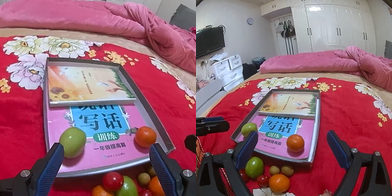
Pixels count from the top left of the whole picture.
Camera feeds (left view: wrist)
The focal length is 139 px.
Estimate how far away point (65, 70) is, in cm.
33.7
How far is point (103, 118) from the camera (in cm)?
27.8
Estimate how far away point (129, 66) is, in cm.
46.6
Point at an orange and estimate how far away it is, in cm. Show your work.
Position in the image: (145, 136)
Opposite edges: (136, 145), (152, 129)
Span in the image = √((152 - 136)² + (145 - 129)²) = 23 px
True span ≈ 4.2 cm
Depth = focal length × true span / span in the image = 139 × 4.2 / 23 = 25.4 cm
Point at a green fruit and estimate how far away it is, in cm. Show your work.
Position in the image: (72, 142)
Opposite edges: (68, 127), (79, 155)
Span in the image = √((79 - 68)² + (155 - 127)²) = 30 px
True span ≈ 4.3 cm
Depth = focal length × true span / span in the image = 139 × 4.3 / 30 = 19.9 cm
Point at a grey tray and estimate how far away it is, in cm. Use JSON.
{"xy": [158, 122], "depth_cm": 28.6}
